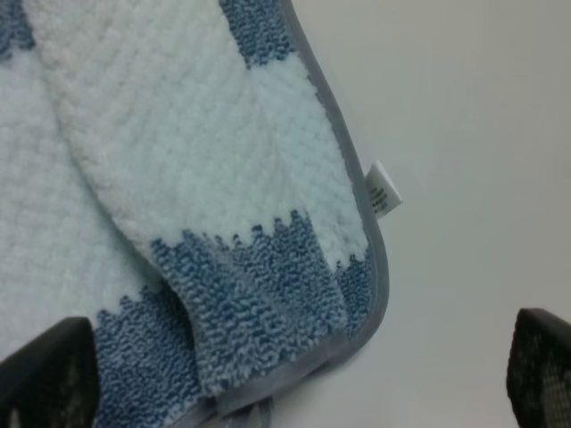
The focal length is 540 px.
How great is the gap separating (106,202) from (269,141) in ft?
0.203

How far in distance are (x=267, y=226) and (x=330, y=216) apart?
0.048 m

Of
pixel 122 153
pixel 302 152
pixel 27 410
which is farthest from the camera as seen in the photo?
pixel 302 152

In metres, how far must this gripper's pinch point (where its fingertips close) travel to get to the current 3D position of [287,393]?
0.136

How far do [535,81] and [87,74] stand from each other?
0.719 ft

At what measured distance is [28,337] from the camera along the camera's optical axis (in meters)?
0.181

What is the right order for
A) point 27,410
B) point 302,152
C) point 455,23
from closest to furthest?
1. point 27,410
2. point 302,152
3. point 455,23

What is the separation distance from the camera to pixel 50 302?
0.612 ft

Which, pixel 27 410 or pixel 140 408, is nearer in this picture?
pixel 27 410

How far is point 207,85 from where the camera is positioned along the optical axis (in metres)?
0.188

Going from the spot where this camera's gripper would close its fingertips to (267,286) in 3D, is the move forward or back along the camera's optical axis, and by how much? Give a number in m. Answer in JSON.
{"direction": "forward", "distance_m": 0.055}

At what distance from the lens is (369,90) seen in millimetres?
244

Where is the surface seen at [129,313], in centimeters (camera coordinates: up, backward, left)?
(-3.4, -19.2, 5.5)

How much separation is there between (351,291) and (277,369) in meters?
0.079

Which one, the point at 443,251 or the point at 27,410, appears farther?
the point at 443,251

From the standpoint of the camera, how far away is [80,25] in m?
0.175

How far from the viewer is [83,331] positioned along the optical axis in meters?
0.112

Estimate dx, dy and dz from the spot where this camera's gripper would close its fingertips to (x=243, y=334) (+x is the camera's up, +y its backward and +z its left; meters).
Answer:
(-0.002, -0.033, 0.017)

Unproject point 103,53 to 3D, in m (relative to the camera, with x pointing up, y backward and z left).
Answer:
(0.054, -0.177, 0.059)

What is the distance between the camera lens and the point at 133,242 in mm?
166

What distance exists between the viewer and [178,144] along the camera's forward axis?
0.178 meters

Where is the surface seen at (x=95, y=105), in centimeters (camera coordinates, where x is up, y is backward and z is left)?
(3.6, -17.5, 6.1)

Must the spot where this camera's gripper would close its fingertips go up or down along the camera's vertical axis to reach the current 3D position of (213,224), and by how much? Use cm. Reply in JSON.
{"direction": "up", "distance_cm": 2.9}

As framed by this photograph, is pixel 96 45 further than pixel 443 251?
No

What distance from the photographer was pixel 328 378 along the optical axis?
25.3 centimetres

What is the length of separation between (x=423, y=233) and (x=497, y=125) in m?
0.067
